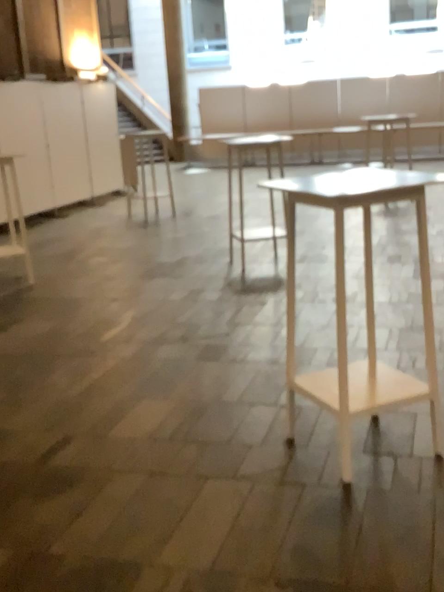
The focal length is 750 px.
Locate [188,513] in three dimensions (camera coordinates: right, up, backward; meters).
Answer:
(-0.12, -0.82, -2.88)

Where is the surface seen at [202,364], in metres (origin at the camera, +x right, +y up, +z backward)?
(-0.11, -0.40, -4.40)

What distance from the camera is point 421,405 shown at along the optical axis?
3.21m

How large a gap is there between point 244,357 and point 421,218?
1.76 meters

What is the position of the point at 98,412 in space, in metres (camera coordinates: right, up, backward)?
(-0.63, -0.60, -3.91)

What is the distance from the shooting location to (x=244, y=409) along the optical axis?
3794 mm

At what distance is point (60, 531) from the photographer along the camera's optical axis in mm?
2835

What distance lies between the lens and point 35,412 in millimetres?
3980

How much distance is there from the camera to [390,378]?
345 centimetres

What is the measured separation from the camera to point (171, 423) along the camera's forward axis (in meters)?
3.71

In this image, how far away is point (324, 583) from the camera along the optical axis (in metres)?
2.42

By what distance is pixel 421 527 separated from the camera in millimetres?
2705

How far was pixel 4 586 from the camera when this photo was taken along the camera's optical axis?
100 inches
